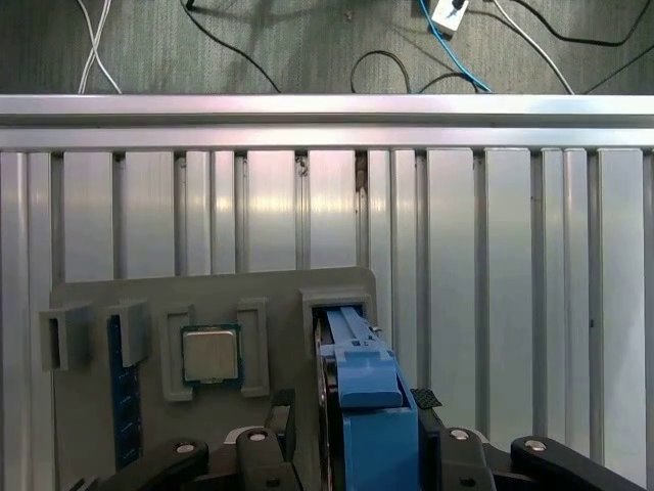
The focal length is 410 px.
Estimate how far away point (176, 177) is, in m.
0.270
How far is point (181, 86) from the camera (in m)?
1.094
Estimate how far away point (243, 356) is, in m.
0.249
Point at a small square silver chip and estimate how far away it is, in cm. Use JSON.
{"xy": [209, 350], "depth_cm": 24.4}
